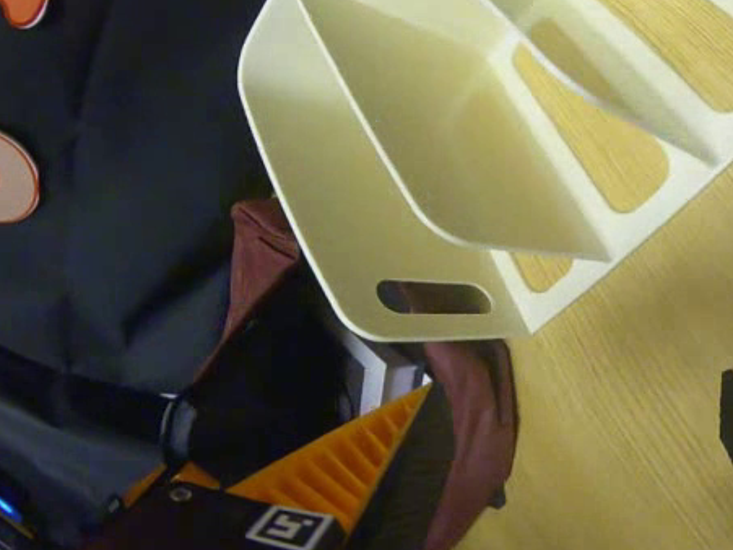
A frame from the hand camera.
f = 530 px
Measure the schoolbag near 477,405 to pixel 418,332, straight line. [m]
Approx. 0.081 m
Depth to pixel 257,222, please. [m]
Approx. 0.522 m
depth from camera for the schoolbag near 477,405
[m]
Approx. 0.323 m
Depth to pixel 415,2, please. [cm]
Approx. 32.2 cm
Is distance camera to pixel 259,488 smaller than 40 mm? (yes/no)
No
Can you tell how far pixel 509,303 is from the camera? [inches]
Approx. 13.0 in
